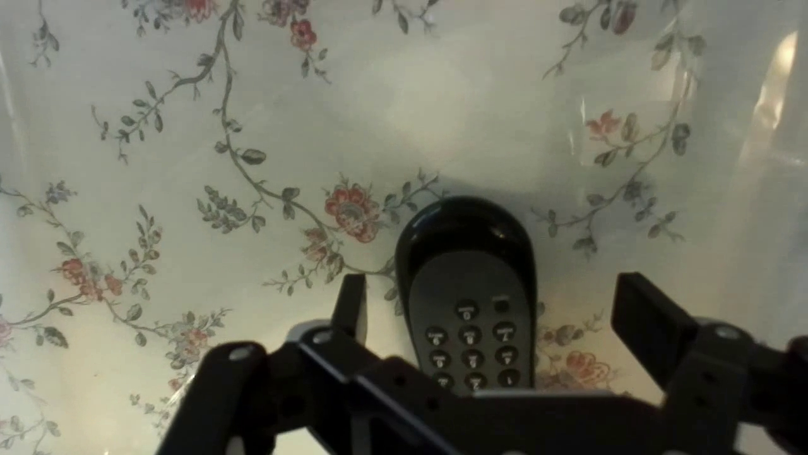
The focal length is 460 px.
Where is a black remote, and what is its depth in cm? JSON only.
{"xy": [464, 248], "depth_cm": 16.3}
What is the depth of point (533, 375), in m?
0.19
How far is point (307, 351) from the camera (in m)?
0.11
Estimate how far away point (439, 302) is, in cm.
17.3
